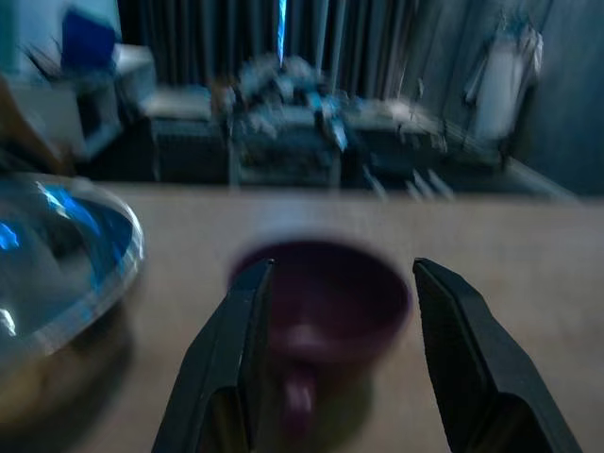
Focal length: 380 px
(1) What depth would a depth sensor at the camera report for point (228, 384) (millimeters)?
Solution: Roughly 63 mm from the viewpoint.
(2) How far is it from point (552, 419) over to point (228, 384) (millimeters)?
Solution: Roughly 52 mm.
(3) distance camera point (552, 419)
[millimeters]
Solution: Depth: 60 mm.
(4) Point (236, 374) closer than point (557, 340)? (yes/no)
Solution: yes
